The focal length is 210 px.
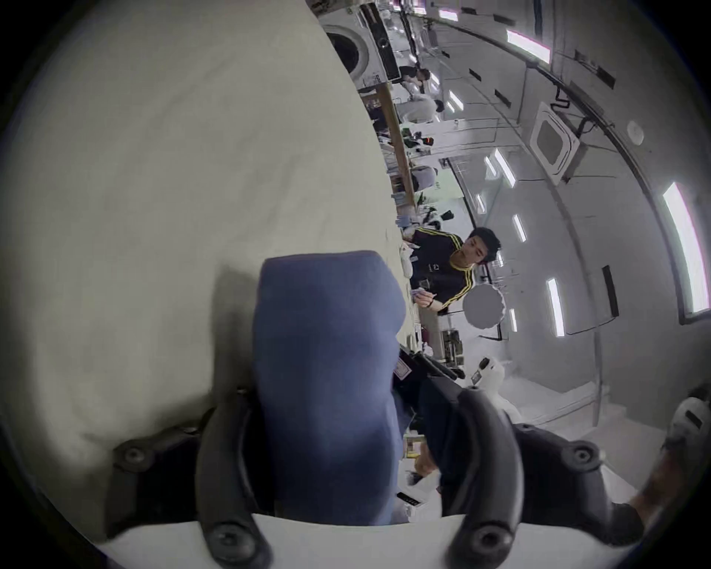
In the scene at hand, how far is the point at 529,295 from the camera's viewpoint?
499.1cm

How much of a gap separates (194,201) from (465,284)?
1347 mm

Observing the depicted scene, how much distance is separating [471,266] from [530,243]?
6.018m

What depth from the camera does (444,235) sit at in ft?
4.291

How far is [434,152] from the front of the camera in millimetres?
5676

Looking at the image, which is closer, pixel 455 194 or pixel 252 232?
pixel 252 232

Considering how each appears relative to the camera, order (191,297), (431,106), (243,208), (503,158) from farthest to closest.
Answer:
(503,158), (431,106), (243,208), (191,297)

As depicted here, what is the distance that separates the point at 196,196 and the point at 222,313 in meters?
0.049

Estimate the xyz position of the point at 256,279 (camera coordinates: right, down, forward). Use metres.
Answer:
(-0.048, -0.003, 0.095)

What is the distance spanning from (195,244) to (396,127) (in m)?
1.766

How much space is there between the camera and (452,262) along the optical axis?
123.5 cm

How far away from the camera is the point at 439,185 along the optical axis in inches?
184.11

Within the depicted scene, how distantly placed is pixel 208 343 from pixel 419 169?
438.7cm

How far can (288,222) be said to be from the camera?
0.126 metres

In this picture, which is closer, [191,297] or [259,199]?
[191,297]

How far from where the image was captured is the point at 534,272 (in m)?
4.833

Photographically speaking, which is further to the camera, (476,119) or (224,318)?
(476,119)

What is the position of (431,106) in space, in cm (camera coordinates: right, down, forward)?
(119.8, -281.8, 238.9)

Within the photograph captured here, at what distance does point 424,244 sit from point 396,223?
0.582 m

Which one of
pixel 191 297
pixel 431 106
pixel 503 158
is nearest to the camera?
pixel 191 297

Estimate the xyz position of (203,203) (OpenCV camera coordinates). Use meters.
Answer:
(-0.062, -0.033, 0.067)

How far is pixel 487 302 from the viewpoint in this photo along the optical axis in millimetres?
3317

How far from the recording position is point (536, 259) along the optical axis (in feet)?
15.585
